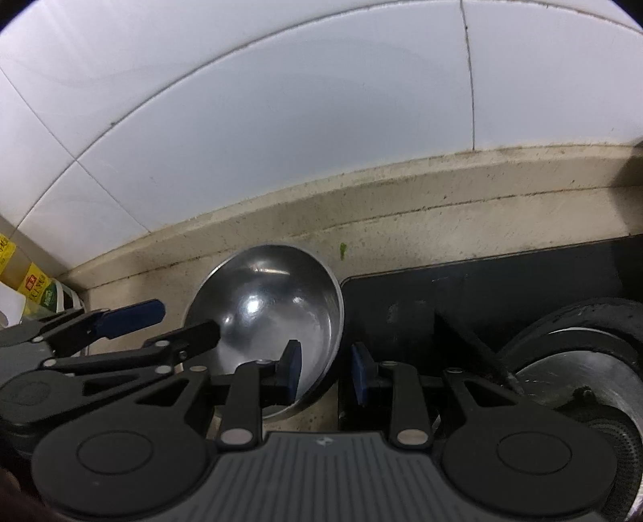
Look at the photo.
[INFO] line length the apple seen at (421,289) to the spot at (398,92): no apple in this image
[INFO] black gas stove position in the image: (502,304)
